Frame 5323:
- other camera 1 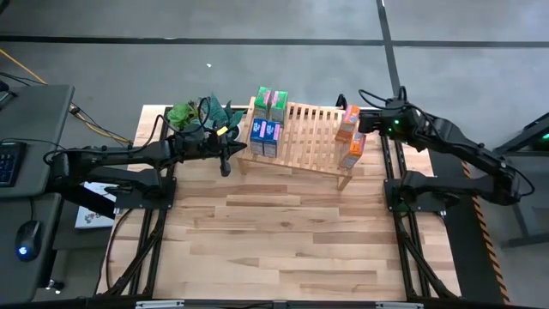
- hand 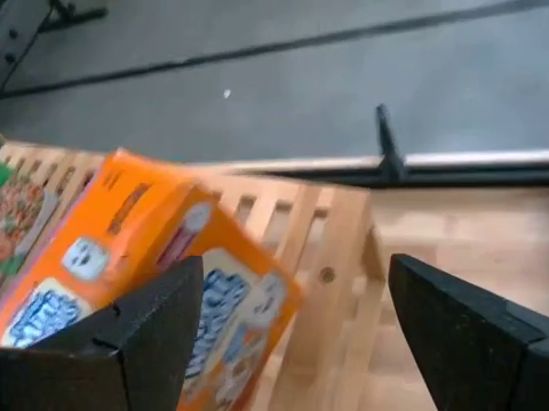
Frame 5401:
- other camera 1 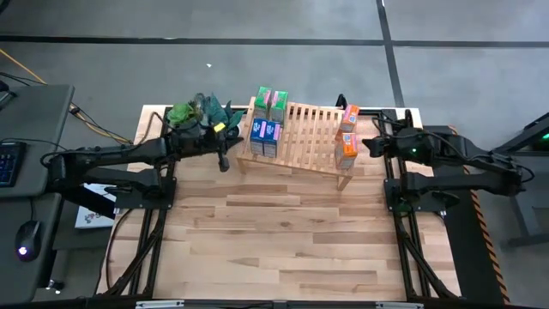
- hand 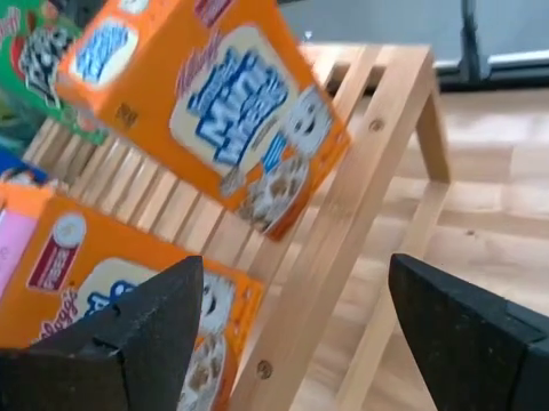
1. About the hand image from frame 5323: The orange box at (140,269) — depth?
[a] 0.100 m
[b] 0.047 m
[a] 0.100 m
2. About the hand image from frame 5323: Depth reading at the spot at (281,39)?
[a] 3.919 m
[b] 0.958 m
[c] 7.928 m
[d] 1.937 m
[d] 1.937 m
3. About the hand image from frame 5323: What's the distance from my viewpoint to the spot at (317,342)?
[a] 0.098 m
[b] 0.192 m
[b] 0.192 m
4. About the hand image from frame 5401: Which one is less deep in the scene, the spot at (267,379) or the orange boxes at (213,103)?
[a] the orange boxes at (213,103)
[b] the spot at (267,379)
[a] the orange boxes at (213,103)
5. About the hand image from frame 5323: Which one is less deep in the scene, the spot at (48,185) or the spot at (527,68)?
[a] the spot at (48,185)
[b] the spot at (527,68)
[a] the spot at (48,185)
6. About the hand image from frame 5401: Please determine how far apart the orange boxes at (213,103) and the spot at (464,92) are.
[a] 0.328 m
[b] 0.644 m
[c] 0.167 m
[a] 0.328 m
